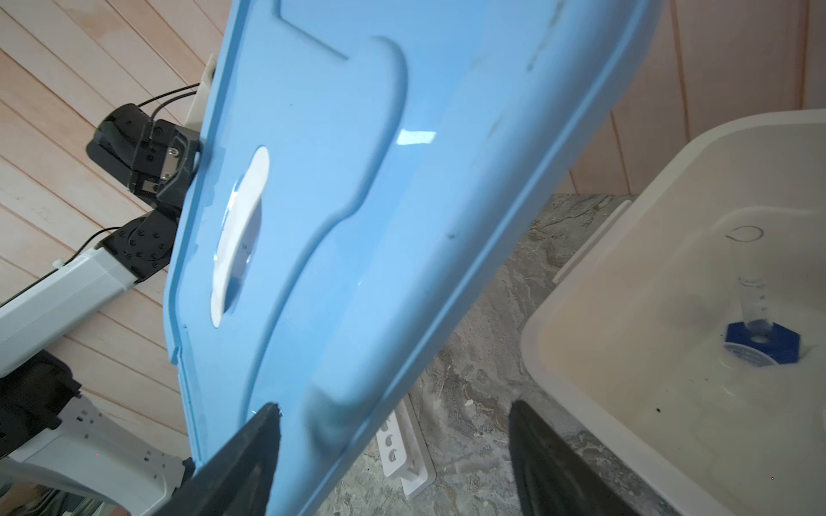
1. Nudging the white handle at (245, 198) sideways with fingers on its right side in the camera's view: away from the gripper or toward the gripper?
away from the gripper
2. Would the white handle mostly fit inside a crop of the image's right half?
no
